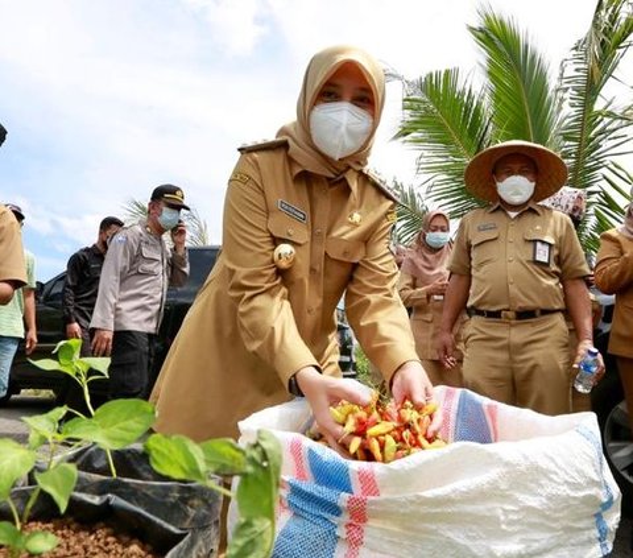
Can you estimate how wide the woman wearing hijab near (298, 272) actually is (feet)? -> 1.6 feet
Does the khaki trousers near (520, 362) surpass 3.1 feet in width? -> no
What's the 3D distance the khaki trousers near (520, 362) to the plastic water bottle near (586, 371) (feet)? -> 0.8 feet
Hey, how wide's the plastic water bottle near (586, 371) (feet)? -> 0.2 feet
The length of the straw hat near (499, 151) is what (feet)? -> 1.3 feet
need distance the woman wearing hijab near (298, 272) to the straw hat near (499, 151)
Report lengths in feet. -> 5.7 feet
